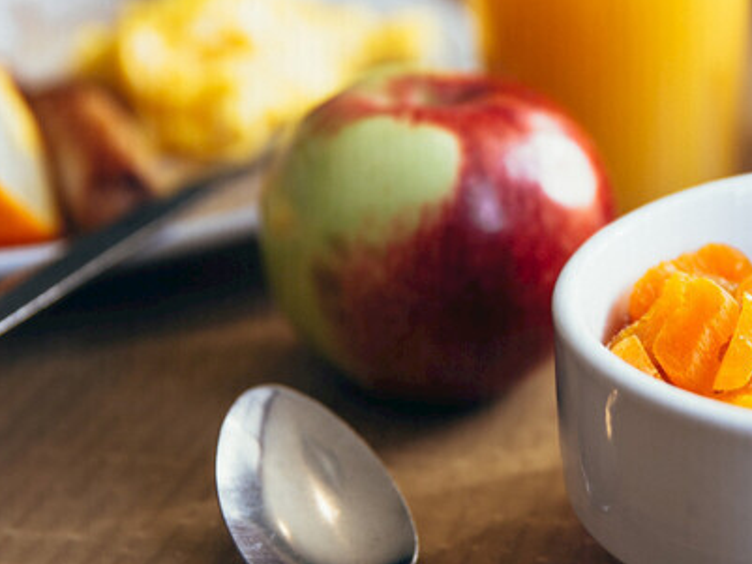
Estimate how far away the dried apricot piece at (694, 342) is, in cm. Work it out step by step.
Edges: (709, 278), (675, 385)
Actual size ≈ 2.1 cm
Size in the image = √((709 − 675)² + (385 − 278)²) = 112 px
Focal length ≈ 2840 px
Depth = focal length × actual size / size in the image = 2840 × 2.1 / 112 = 53.2 cm
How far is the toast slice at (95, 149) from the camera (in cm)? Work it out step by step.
Edges: (72, 84), (114, 219)
Actual size ≈ 3.3 cm
Size in the image = √((114 − 72)² + (219 − 84)²) = 141 px
Depth = focal length × actual size / size in the image = 2840 × 3.3 / 141 = 66.5 cm
